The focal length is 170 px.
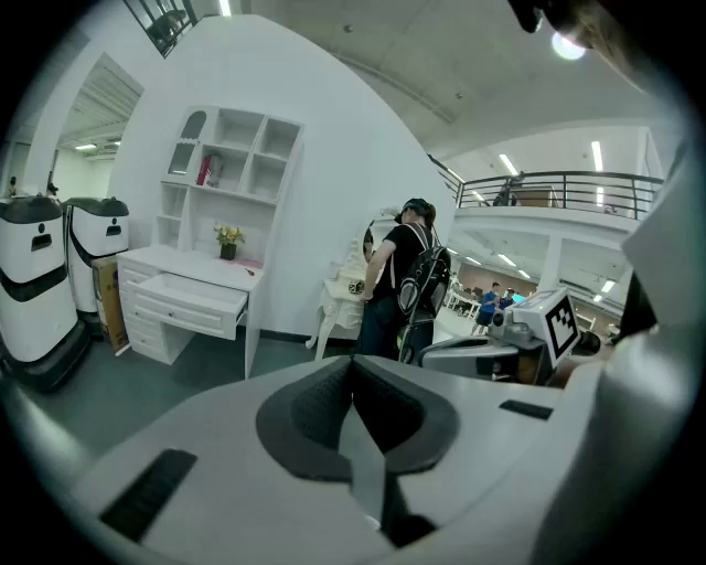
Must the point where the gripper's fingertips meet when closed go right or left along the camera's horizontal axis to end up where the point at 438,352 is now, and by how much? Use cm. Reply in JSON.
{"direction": "right", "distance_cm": 7.7}

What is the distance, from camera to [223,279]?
0.826 meters

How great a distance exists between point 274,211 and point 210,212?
0.577 metres

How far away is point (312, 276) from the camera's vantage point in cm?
157.7

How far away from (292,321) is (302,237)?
0.851 metres

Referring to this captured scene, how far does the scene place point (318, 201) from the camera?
1.402m

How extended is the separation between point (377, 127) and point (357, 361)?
2.041 meters

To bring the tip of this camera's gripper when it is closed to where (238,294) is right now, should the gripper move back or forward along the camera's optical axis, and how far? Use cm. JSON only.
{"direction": "forward", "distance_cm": 73.5}

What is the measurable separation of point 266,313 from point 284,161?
1353mm

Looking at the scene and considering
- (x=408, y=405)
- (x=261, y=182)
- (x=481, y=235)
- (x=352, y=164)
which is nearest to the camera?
(x=408, y=405)

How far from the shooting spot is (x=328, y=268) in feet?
5.252

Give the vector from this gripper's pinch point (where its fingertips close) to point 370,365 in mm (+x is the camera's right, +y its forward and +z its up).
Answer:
(3, -19, 2)

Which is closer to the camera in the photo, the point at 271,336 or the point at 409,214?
the point at 409,214

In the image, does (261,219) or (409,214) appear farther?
(261,219)

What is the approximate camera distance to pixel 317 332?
166.3 centimetres

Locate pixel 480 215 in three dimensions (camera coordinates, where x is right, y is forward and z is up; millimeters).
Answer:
(2977, 3152, 1468)

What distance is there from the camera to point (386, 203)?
1602 mm

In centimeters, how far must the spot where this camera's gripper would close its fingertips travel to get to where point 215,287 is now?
104.0

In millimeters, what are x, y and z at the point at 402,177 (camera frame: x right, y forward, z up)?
(538, 1574, 1090)

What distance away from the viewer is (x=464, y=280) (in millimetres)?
5671

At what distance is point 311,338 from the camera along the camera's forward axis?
172.0cm

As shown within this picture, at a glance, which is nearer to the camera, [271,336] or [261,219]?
[261,219]

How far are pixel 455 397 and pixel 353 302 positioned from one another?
1202 millimetres

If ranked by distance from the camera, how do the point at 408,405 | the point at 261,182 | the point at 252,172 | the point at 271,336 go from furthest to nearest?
the point at 271,336 → the point at 261,182 → the point at 252,172 → the point at 408,405

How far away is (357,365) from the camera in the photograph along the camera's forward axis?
0.096 meters

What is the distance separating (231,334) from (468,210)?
15.983 ft

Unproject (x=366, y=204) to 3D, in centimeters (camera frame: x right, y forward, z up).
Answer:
(14.8, 154.6, 73.0)
